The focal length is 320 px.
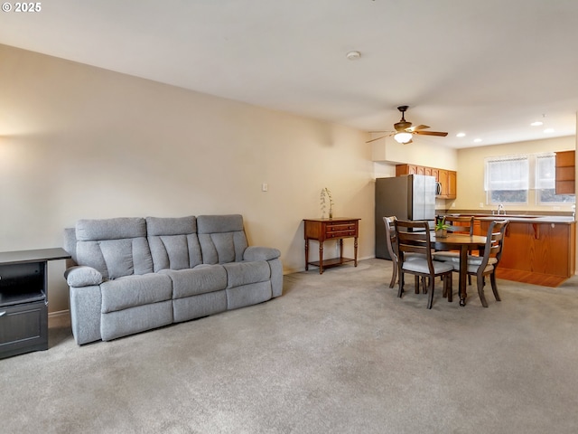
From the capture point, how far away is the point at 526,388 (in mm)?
1981

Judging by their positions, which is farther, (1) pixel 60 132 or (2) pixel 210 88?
(2) pixel 210 88

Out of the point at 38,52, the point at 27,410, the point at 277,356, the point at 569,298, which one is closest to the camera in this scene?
the point at 27,410

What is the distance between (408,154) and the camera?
6719 millimetres

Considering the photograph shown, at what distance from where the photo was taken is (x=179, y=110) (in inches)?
154

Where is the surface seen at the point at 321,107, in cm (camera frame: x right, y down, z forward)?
(46, -159, 470)

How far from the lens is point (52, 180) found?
3146 mm

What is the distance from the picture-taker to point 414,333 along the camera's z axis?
281 cm

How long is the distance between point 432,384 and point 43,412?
224cm

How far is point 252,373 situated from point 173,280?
1241 millimetres

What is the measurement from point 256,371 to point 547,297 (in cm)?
366

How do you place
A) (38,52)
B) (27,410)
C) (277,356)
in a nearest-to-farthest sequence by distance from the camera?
(27,410), (277,356), (38,52)

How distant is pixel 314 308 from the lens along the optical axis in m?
3.46

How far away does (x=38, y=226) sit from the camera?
10.1ft

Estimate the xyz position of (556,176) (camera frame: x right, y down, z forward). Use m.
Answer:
(4.87, -0.73, 5.90)

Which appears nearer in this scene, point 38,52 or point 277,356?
point 277,356

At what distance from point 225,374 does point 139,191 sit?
237 cm

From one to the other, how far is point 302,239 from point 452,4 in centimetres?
367

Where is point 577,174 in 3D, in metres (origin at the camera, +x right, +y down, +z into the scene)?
(4.28, -0.62, 4.81)

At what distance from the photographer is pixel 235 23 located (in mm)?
2547

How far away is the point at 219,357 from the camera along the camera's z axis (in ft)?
7.84

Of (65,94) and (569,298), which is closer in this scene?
(65,94)

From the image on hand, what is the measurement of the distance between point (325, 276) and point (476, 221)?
286 centimetres
